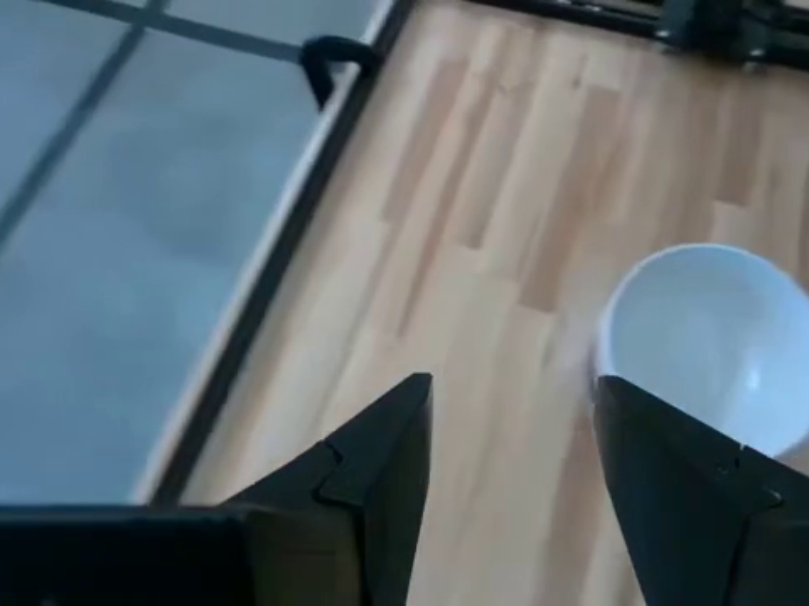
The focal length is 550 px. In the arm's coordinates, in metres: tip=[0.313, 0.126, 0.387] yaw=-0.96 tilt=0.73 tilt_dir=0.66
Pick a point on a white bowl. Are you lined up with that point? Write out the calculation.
White bowl: at (715, 337)
Going straight down, the gripper lands at: (508, 500)
Error right in the image ≈ 0.156 m
Error up in the image ≈ 0.109 m
Image right, in the arm's axes = (cos(yaw), sin(yaw)) = (cos(-0.96), sin(-0.96)) = (0.574, -0.819)
Image up, in the arm's axes = (-sin(yaw), cos(yaw)) = (0.819, 0.574)
Move = error right × image right + error up × image up = 0.156 × (0.574, -0.819) + 0.109 × (0.819, 0.574) = (0.179, -0.065) m
Goal = tip + move = (0.313, 0.126) + (0.179, -0.065) = (0.492, 0.061) m
Distance to move = √(0.179² + (-0.065)²) = 0.190 m
Lined up (within 0.02 m)? 0.190 ≥ 0.02, so no
